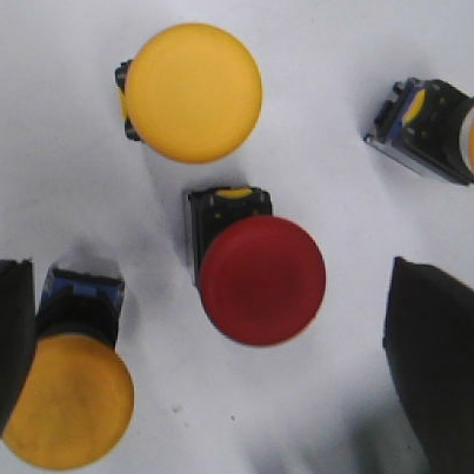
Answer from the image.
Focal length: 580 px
Trimming the picture strip by strip from its top, does the red-capped button near (262,279) survive longer than the yellow button near (71,414)?
A) no
B) yes
-> A) no
If the red-capped button near (262,279) were slid straight toward the yellow button near (71,414), would it move left or right across the image?
A) left
B) right
-> A) left
Should a planner that only sees the left half of the picture be able to grasp the yellow button near (71,414)?
A) no
B) yes
-> B) yes
